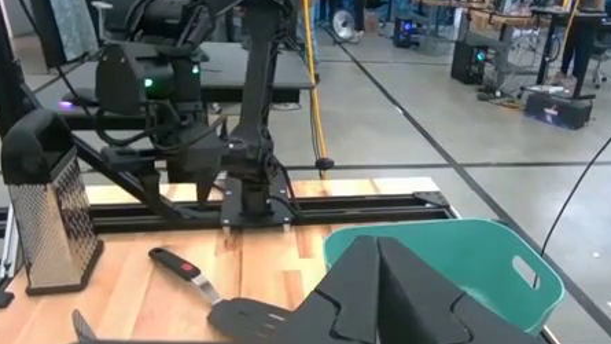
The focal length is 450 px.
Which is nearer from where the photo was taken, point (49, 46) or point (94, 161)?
point (94, 161)

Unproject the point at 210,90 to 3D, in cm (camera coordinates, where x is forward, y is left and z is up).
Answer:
(117.1, 24.2, 21.1)

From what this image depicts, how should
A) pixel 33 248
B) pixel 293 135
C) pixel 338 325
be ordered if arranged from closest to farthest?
pixel 338 325 → pixel 33 248 → pixel 293 135

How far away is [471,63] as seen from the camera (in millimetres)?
5182

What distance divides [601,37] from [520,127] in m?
1.902

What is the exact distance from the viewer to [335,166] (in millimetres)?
3138

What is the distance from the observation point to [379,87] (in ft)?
16.365

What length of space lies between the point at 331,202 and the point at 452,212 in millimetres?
239

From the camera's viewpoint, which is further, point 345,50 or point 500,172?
point 345,50

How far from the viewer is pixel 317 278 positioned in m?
0.691

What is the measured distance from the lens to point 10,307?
630mm

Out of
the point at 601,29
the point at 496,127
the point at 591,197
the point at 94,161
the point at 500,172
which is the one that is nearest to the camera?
the point at 94,161

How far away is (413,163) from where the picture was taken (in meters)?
3.153

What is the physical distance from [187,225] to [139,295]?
0.176 m

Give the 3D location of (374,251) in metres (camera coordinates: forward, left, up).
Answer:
(0.093, -0.015, -0.017)

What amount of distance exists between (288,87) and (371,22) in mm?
6004

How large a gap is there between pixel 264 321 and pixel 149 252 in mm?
264

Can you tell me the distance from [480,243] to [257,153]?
37.9 centimetres

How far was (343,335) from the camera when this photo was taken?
0.060 meters

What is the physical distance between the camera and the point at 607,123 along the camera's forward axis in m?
4.055

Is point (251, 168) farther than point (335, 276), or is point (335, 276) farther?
point (251, 168)

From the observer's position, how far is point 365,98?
4586mm

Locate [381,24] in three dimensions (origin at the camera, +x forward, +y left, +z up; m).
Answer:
(6.773, -1.191, 2.266)
